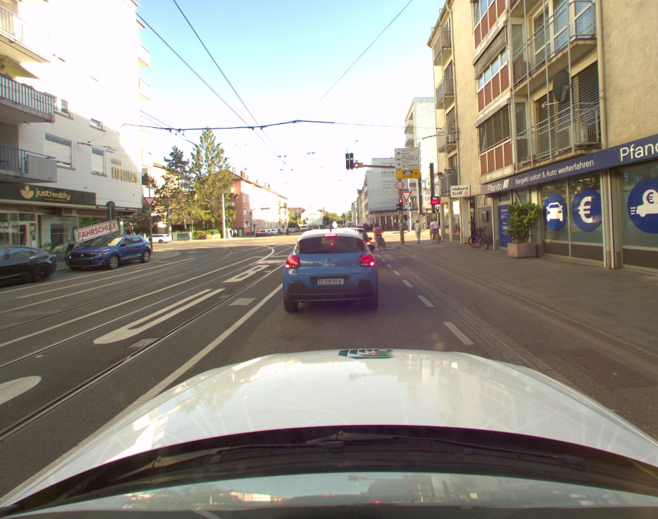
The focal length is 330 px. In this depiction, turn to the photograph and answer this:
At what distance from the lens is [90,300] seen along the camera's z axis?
329 inches

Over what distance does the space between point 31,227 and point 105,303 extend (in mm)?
14658

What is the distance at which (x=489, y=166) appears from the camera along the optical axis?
12.8 metres

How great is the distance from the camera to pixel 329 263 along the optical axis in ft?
19.0

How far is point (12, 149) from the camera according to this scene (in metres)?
16.5

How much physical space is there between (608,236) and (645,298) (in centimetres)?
336

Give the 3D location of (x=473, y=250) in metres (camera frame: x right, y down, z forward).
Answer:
(6.44, -0.38, 14.18)

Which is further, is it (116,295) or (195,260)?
(195,260)

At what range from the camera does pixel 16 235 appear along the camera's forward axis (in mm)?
19979

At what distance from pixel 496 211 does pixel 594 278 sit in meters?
7.74

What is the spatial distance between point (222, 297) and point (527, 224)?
9.69 meters

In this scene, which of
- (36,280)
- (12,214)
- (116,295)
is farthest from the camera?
(12,214)

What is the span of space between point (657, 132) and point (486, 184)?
7456 millimetres

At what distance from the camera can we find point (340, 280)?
579cm

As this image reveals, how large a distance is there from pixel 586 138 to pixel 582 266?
331cm

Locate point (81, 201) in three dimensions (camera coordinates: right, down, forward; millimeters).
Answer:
(-13673, -3303, 19911)

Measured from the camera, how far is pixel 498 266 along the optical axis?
370 inches

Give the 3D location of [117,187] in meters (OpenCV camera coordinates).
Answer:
(-13.61, -4.73, 22.82)

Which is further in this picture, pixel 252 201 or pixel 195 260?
pixel 252 201

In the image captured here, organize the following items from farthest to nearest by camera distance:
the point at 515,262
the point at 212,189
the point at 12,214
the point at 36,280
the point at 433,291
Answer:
the point at 212,189 > the point at 12,214 > the point at 36,280 > the point at 515,262 > the point at 433,291

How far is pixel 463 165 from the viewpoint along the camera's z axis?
1722 centimetres

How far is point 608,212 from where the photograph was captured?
7.50 m

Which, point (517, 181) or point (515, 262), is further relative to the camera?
point (517, 181)
